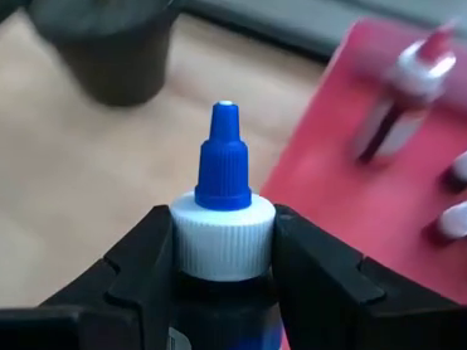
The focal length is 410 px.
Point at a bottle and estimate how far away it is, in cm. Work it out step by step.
Position in the image: (426, 61)
Edge pixels: (386, 83), (431, 106)
Size in pixels = sqrt((431 - 386)^2 + (106 - 83)^2) = 51 px
True size ≈ 3.0 cm
Distance from the camera = focal length * true size / size in pixels = 410 * 3.0 / 51 = 24.1 cm
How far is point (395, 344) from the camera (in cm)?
5.1
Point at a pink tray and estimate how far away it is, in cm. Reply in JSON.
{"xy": [373, 203], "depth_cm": 29.6}
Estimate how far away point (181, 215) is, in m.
0.095
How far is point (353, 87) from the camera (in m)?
0.352
